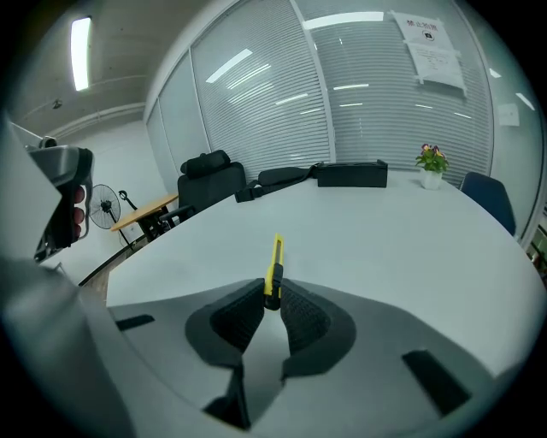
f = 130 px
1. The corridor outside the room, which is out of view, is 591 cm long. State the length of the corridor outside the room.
The corridor is 591 cm long.
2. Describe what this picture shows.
A gripper holds a slim yellow object over a white table in an office-like room with chairs, a potted plant and glass panels with blinds behind it.
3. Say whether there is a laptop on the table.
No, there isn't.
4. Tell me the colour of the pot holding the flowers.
The flower pot is white.
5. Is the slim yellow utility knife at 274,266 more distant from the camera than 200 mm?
No.
